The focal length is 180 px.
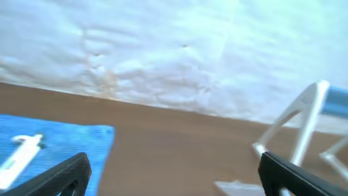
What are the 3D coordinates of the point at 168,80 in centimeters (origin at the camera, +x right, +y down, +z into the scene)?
(-0.6, -6.8, 66.9)

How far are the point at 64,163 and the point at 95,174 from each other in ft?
1.10

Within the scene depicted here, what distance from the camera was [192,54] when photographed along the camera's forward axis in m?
0.64

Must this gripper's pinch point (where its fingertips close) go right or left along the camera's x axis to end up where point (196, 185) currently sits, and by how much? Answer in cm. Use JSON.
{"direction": "right", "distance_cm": 5.9}

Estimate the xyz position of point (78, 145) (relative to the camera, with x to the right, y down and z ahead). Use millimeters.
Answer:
(-224, 116, 428)

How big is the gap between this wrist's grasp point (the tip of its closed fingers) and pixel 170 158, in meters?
0.39

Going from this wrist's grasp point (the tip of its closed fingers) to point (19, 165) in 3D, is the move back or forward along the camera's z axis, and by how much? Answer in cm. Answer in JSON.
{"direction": "forward", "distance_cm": 23.5}

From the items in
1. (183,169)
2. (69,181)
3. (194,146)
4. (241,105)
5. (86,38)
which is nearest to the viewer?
(69,181)

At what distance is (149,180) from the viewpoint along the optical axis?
0.39m

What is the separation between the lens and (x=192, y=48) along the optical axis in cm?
63.0

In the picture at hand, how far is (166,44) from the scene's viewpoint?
616 millimetres

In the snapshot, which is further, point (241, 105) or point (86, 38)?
point (241, 105)

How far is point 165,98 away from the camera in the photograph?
696 mm

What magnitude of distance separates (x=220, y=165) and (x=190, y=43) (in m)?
0.41

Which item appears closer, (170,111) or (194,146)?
(194,146)

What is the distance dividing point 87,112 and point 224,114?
1.754 feet

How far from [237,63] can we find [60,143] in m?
0.63

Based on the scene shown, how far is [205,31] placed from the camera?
61.2cm

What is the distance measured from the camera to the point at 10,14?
53.3 centimetres

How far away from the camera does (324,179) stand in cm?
53.5

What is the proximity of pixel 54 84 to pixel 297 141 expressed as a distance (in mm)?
777

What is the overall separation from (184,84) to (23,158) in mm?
512

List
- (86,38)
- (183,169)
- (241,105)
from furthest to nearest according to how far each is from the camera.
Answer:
(241,105) → (86,38) → (183,169)

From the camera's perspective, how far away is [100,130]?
1.597 ft

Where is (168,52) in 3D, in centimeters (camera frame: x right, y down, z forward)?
(-0.5, -16.4, 62.7)

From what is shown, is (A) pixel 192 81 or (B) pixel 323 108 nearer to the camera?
(B) pixel 323 108

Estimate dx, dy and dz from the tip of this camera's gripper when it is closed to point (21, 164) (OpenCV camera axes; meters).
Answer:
(-0.286, 0.090, 0.239)
